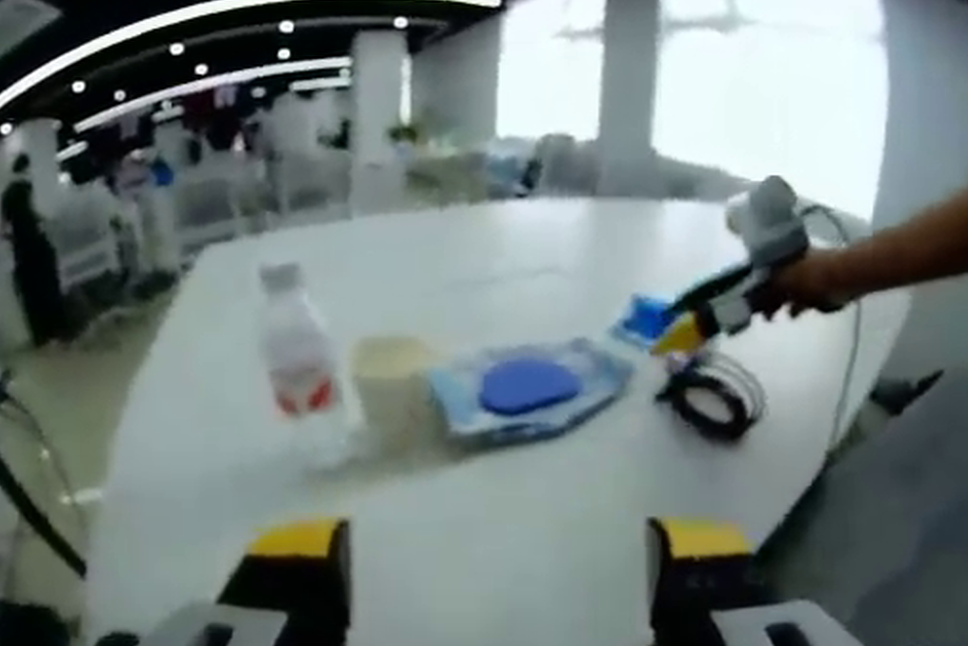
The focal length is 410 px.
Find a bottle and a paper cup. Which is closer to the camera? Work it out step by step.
Bottle: pixel (296, 343), depth ~ 25.9 cm
Paper cup: pixel (389, 364), depth ~ 32.0 cm
Compare the depths: 25.9 < 32.0
Answer: bottle
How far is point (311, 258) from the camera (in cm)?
78.4
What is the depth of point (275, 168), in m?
2.01
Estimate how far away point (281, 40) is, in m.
3.66
